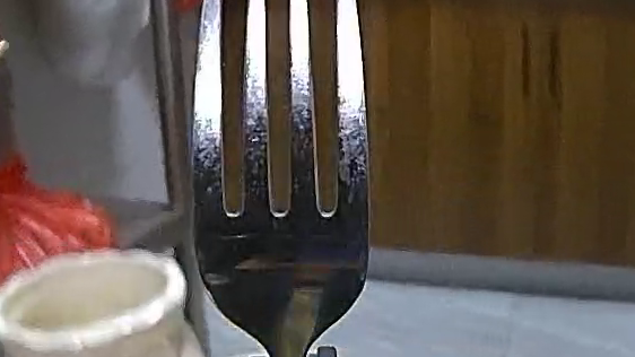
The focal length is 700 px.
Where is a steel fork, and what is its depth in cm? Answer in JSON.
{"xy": [284, 272], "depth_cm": 10.6}
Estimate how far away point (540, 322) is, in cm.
149.5
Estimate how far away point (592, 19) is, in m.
1.377
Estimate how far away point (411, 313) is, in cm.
159.6
